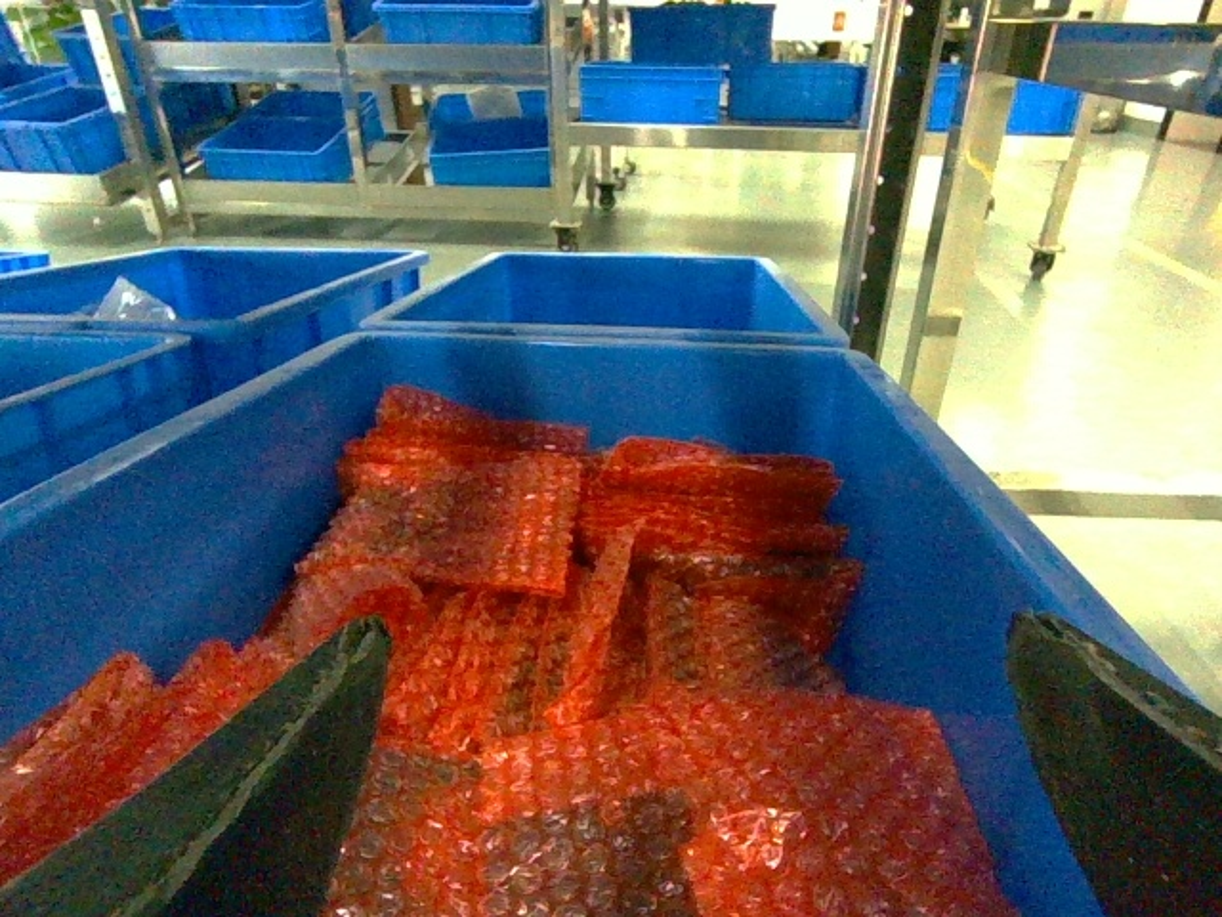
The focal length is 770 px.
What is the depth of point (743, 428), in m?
0.525
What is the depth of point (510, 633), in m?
0.347
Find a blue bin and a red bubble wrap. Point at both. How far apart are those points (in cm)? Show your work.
Blue bin: at (545, 306), depth ≈ 97.1 cm
Red bubble wrap: at (485, 526), depth ≈ 40.2 cm
Gap across the image ≈ 24.3 cm
Depth gap = 97.1 - 40.2 = 56.9 cm
Straight-line distance = sqrt(gap across the image^2 + depth gap^2) = sqrt(24.3^2 + 56.9^2) = 61.9 cm
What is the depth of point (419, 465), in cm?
46.6
